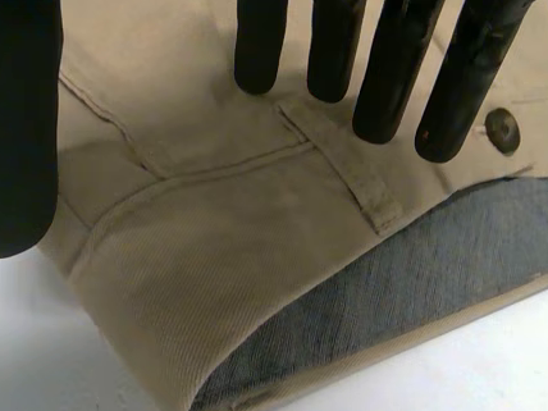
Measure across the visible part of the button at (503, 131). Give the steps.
Physical size ≈ 1.8 cm
Edge pixels: (492, 110), (514, 152)
Size in the image = √((514 - 492)² + (152 - 110)²) = 47 px
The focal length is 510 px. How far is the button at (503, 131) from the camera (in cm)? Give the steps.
Distance from the camera = focal length × physical size / size in the image = 510 × 1.8 / 47 = 19.5 cm
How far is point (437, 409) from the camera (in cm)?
13.8
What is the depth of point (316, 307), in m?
0.135
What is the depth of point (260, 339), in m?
0.126
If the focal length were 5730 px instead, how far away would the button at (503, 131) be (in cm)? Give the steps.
Distance from the camera = focal length × physical size / size in the image = 5730 × 1.8 / 47 = 219.4 cm
